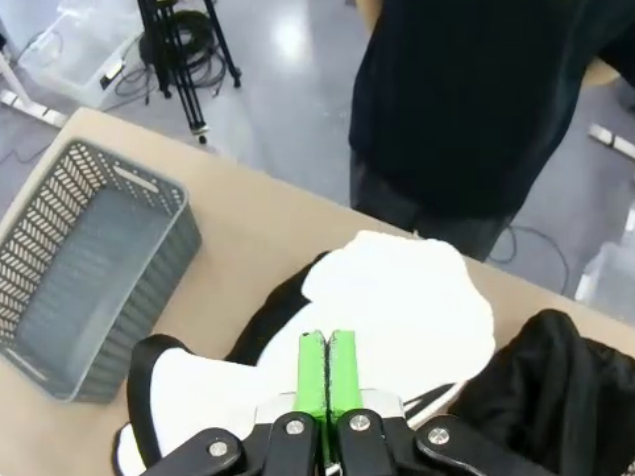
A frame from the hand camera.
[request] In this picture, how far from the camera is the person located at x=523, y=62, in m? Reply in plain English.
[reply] From where the picture was taken, the person located at x=523, y=62 is about 0.482 metres away.
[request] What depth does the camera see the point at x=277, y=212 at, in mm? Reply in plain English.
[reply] In camera coordinates, the point at x=277, y=212 has a depth of 691 millimetres.
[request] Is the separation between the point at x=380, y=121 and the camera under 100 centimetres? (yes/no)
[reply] Yes
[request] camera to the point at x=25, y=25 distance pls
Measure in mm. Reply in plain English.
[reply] The camera sees the point at x=25, y=25 at a depth of 2093 millimetres.
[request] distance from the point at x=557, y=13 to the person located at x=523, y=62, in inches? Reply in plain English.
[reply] The estimated distance from the person located at x=523, y=62 to the point at x=557, y=13 is 3.1 inches.
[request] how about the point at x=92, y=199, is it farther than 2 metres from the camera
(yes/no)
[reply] No
